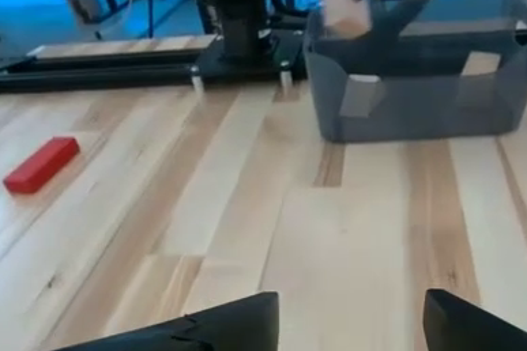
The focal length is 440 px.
Which one's nearer to the gripper jaws — the grey bin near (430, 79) or the red block?
Answer:
grey bin
